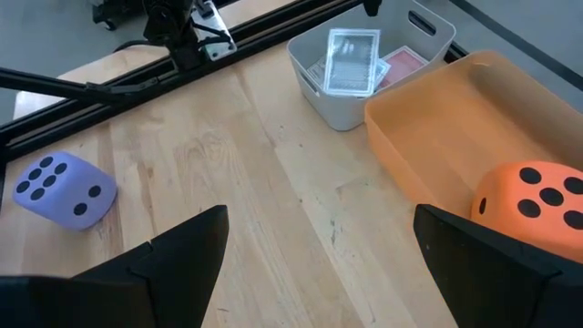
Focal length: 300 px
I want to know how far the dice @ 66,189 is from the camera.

Approx. 35.7 cm.

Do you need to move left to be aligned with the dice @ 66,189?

Yes.

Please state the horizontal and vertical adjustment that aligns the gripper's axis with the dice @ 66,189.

Left 28.8 cm, then down 9.8 cm.

